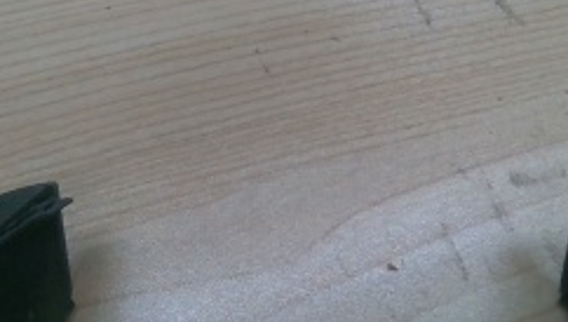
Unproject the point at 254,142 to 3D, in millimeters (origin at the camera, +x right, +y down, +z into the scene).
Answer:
(-7, -4, 111)

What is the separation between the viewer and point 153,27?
0.12m

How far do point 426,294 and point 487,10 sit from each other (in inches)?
2.98

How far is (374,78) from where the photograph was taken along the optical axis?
0.12 meters

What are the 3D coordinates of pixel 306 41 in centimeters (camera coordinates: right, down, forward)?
(0.5, -2.9, 12.5)

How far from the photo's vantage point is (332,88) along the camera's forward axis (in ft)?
0.39

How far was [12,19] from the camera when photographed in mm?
125

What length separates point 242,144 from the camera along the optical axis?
11.1cm

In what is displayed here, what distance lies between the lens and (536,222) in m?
0.10

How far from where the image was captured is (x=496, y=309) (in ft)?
0.32

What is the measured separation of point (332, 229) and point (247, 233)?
1.7cm

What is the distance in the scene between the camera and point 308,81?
119mm

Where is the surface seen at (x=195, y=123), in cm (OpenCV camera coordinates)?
(-2.0, -0.8, 11.3)

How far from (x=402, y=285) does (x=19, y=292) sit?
0.07 metres

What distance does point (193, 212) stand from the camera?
103 mm

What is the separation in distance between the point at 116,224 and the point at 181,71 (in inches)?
1.55

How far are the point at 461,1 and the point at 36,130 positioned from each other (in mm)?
108
